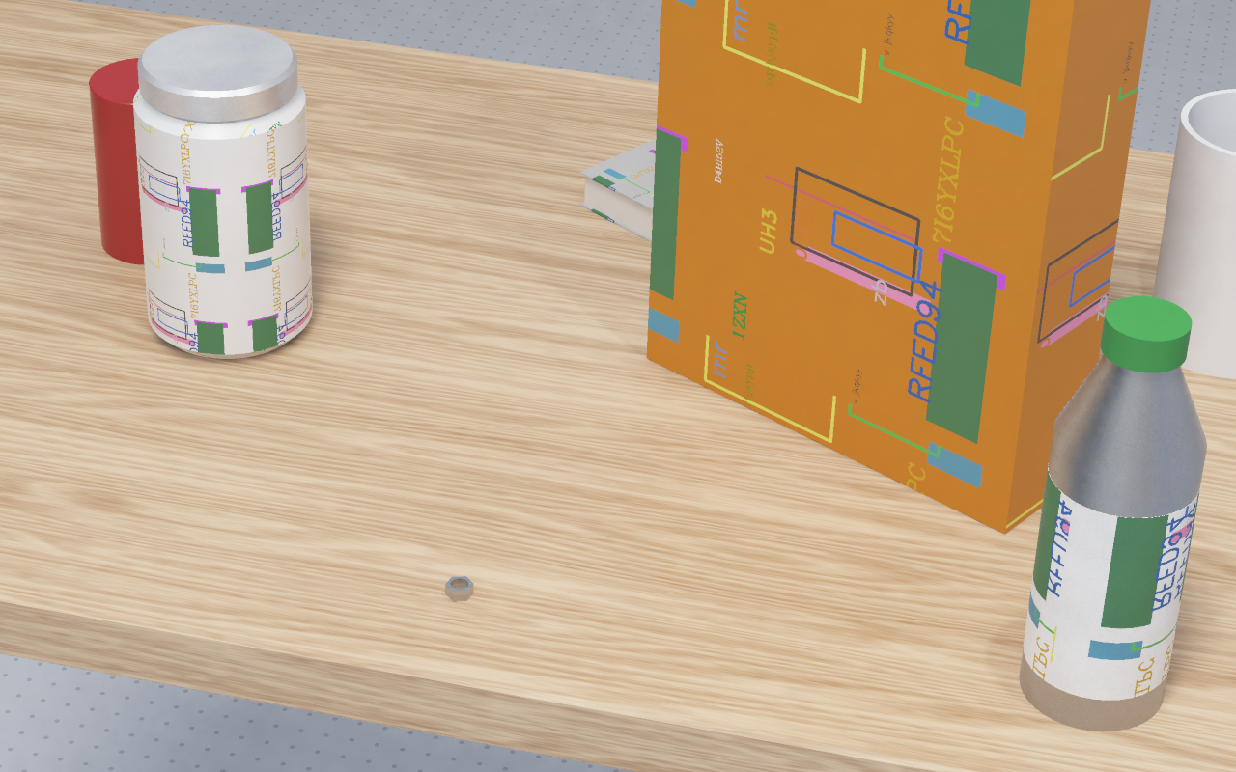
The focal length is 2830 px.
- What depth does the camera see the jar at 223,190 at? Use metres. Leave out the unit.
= 1.190
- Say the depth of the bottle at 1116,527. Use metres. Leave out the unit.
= 0.996
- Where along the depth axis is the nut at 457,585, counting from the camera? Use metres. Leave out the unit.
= 1.105
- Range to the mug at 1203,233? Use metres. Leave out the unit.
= 1.224
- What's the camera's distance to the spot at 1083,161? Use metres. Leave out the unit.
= 1.074
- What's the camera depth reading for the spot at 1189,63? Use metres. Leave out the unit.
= 3.614
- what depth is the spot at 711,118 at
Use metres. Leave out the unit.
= 1.166
